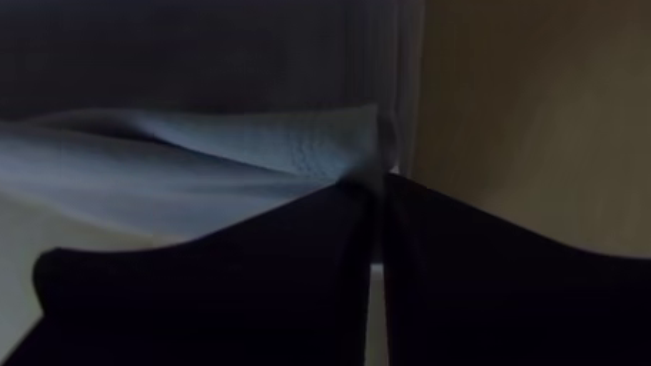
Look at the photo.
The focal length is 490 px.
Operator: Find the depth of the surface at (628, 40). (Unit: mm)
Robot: Approximately 159 millimeters.
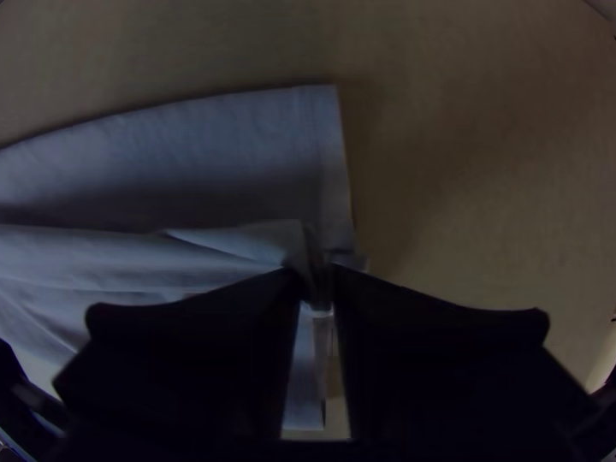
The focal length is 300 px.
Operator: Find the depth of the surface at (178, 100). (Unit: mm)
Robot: Approximately 131 millimeters.
